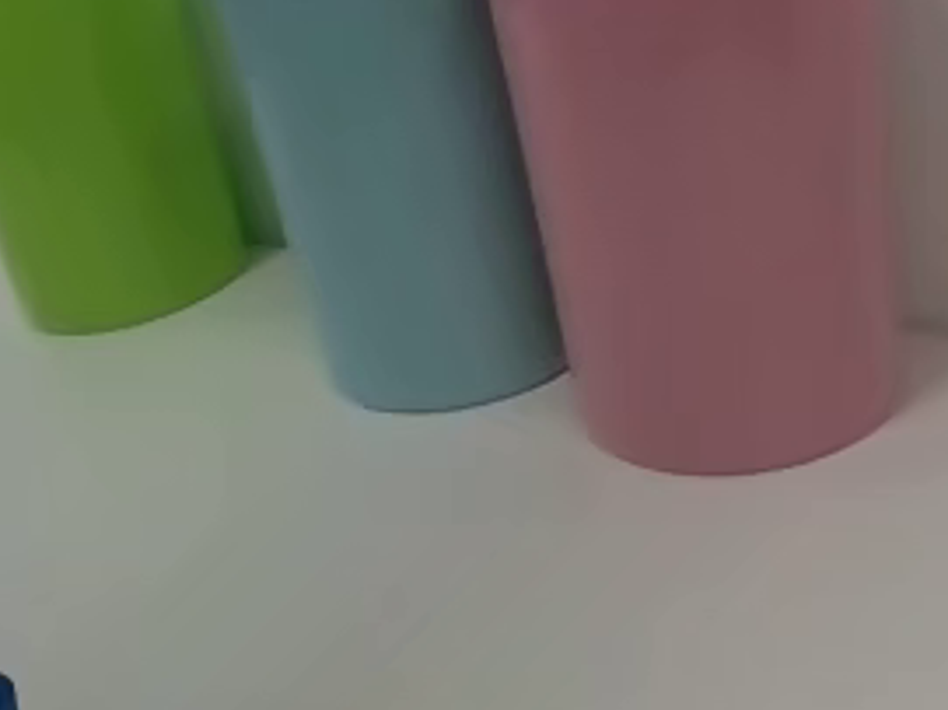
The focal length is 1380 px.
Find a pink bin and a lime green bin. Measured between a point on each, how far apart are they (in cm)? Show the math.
Pink bin: at (704, 134), depth ≈ 48.5 cm
Lime green bin: at (85, 110), depth ≈ 76.3 cm
Offset in the image plane ≈ 30.9 cm
Depth offset = 76.3 - 48.5 = 27.8 cm
Distance = √(offset in the image plane² + depth offset²) = √(30.9² + 27.8²) = 41.6 cm
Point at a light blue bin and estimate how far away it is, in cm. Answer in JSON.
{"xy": [376, 96], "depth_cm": 57.2}
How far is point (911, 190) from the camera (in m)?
0.60
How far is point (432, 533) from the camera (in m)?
0.57
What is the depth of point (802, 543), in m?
0.51
